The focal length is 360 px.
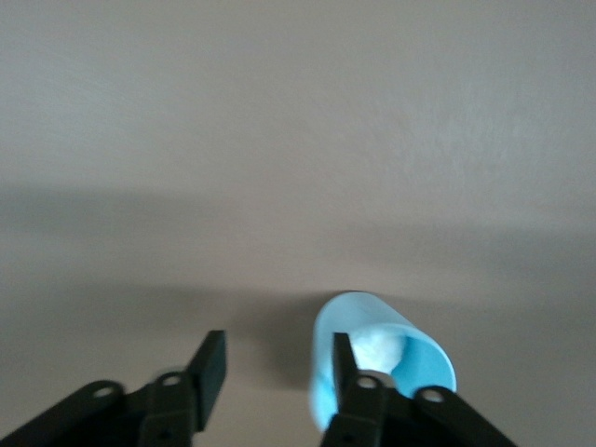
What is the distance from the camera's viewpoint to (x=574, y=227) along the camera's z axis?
10.22 inches

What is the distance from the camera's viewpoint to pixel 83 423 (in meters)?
0.094

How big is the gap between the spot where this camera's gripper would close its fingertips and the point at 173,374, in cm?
5.7

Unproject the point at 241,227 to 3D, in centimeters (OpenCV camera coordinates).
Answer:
(-4.0, 0.0, 24.5)

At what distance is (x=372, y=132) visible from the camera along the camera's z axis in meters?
0.240

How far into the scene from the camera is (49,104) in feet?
0.734

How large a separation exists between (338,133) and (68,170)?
177 mm

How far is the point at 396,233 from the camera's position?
0.829ft

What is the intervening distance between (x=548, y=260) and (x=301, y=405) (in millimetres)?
212

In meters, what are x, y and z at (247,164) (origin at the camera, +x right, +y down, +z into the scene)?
(-0.035, -0.042, 0.238)

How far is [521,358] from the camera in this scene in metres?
0.274

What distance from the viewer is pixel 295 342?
26.2cm

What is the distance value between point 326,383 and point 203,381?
8.0cm

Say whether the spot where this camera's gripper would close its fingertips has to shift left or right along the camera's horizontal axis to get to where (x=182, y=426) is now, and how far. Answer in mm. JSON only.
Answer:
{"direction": "left", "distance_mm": 19}

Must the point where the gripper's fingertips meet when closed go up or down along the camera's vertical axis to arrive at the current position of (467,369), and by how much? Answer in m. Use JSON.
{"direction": "down", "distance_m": 0.046}

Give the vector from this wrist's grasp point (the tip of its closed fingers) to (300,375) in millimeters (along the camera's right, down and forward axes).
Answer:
(10, 48, 102)

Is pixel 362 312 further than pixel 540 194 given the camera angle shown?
No

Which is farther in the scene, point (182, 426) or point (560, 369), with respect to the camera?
point (560, 369)

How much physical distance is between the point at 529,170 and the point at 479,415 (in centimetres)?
20.9

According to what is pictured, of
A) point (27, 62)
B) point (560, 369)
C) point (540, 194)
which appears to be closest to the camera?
point (27, 62)

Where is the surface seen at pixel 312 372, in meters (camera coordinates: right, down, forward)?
(0.009, 0.107, 0.266)

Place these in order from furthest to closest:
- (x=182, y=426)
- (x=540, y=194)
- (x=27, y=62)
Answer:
(x=540, y=194), (x=27, y=62), (x=182, y=426)

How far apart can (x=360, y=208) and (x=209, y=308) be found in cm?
12.7

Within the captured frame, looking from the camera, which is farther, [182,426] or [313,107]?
[313,107]

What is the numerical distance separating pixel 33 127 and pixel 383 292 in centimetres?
25.5

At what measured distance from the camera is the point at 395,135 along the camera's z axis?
0.792 ft

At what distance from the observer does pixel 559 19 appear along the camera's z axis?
236mm
